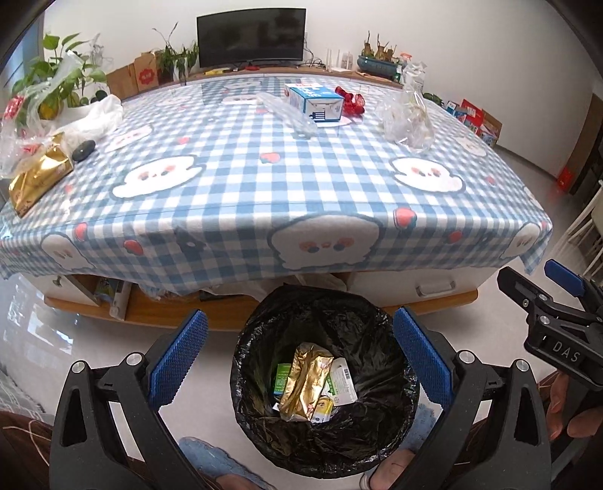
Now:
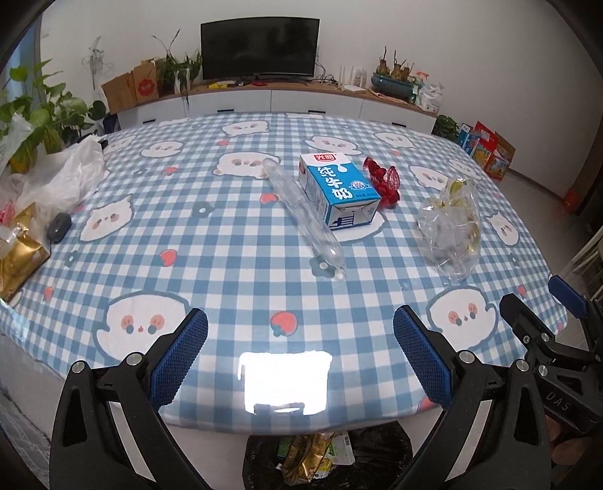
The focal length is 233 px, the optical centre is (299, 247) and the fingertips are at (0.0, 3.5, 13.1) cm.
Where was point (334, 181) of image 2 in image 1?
[308, 92]
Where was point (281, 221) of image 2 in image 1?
[270, 119]
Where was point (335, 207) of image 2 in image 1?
[309, 102]
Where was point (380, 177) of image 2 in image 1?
[348, 99]
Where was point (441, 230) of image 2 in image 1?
[395, 116]
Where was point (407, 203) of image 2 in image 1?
[372, 116]
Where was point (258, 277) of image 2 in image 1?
[251, 140]
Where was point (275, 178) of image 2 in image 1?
[266, 99]
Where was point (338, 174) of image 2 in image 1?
[313, 90]
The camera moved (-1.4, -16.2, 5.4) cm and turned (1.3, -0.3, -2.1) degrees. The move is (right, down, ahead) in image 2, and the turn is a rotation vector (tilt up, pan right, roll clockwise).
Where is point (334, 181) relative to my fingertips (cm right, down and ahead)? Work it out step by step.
In image 1: (308, 92)
Lens distortion: too large to triangulate
Depth by eye ≈ 25.9 cm
Right of the camera ≈ 4.0 cm
Down from the camera ≈ -7.6 cm
Offset = (right, down, depth) − fingertips = (4.0, -7.6, 25.9) − (0.0, 3.5, 13.1) = (4.0, -11.1, 12.8) cm
If I closed now, would that point be between the fingertips? no
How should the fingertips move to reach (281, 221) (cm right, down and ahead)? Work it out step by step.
In image 1: (270, 119)
Lens distortion: too large to triangulate
Depth by eye ≈ 27.0 cm
Right of the camera = (x − centre x) × depth ÷ focal length = (281 − 299) × 27.0 ÷ 233 = -2.1 cm
Down from the camera = (y − centre y) × depth ÷ focal length = (221 − 247) × 27.0 ÷ 233 = -3.0 cm
Offset = (right, down, depth) − fingertips = (-2.1, -3.0, 27.0) − (0.0, 3.5, 13.1) = (-2.1, -6.5, 13.9) cm
If I closed now, would that point be between the fingertips? no
